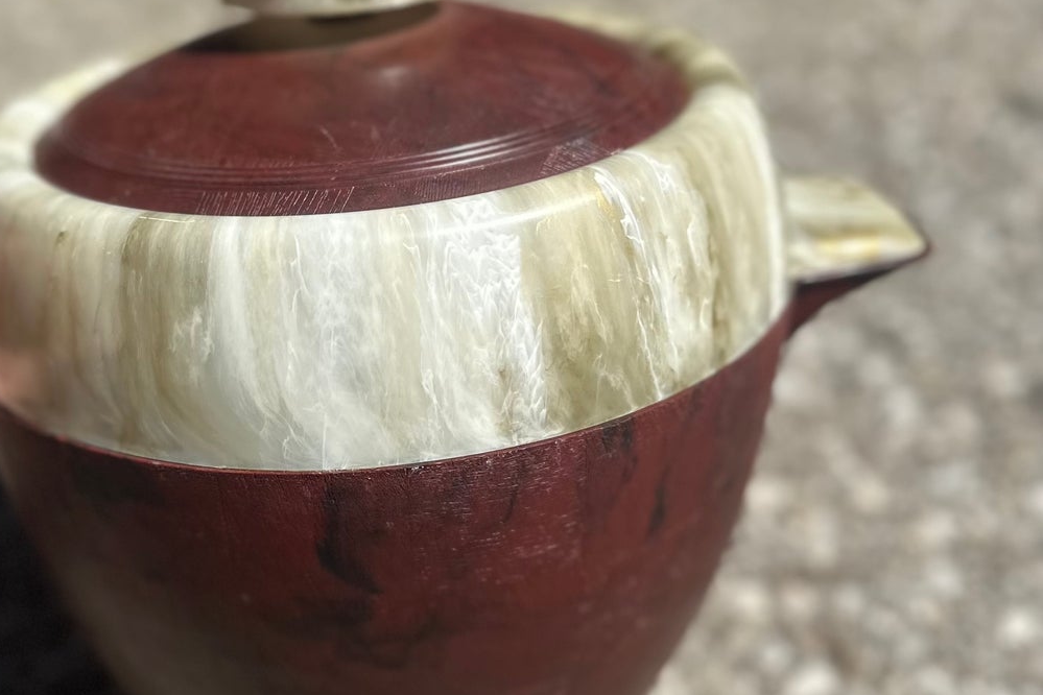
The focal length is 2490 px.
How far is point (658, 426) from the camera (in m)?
0.629
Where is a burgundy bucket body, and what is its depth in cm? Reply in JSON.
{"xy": [398, 610], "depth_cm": 63.6}
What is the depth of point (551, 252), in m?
0.608
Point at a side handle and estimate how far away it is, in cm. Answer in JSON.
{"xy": [840, 239], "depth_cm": 69.2}
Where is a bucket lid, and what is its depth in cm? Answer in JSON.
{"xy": [356, 94], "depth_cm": 64.3}
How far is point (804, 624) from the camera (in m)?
0.875
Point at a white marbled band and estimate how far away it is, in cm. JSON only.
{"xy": [372, 295], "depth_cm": 60.4}
